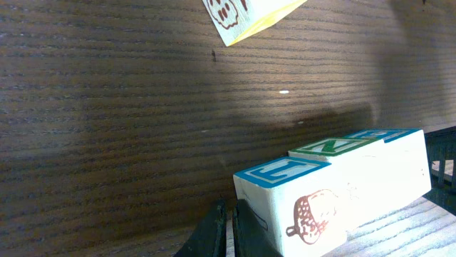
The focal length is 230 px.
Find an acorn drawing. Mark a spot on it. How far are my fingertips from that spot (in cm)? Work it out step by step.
Where the fingertips would meet: at (227, 211), depth ≈ 9.5 cm
Acorn drawing: at (315, 210), depth ≈ 8.3 cm
Ahead = object depth − fingertip depth = 8.3 − 9.5 = -1.2 cm
Right of the fingertips ≈ 3.2 cm
Down from the fingertips ≈ -0.4 cm
Distance = √(ahead² + right² + down²) = √((-1.2)² + 3.2² + (-0.4)²) = 3.4 cm
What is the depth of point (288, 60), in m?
0.116
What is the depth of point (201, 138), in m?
0.096
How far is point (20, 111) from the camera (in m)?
0.072
